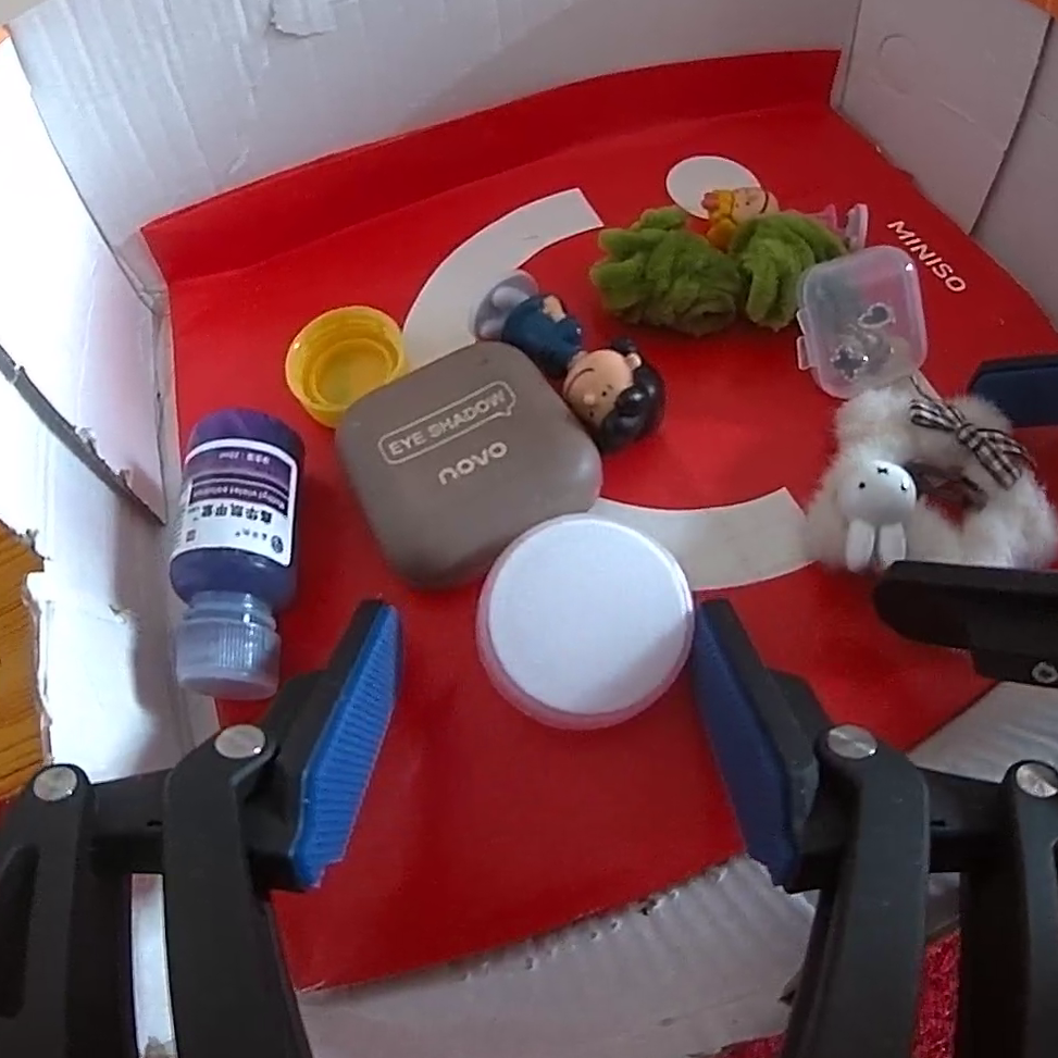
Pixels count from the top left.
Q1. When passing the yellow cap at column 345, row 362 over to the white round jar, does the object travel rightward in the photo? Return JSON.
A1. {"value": "yes"}

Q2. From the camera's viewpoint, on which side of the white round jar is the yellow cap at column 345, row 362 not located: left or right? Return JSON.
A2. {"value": "right"}

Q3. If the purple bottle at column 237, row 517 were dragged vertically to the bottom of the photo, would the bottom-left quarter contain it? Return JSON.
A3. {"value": "yes"}

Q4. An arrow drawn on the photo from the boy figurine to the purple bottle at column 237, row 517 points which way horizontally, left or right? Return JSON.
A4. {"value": "left"}

